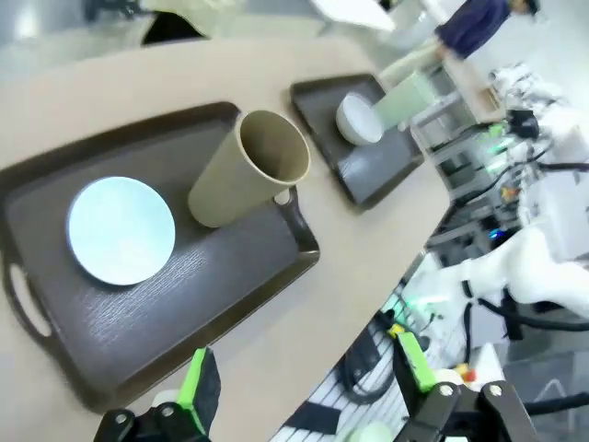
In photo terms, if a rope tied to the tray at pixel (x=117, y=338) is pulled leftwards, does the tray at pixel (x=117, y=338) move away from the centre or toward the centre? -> Away from the centre.
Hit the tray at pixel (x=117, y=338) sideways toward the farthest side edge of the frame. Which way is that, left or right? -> Right.
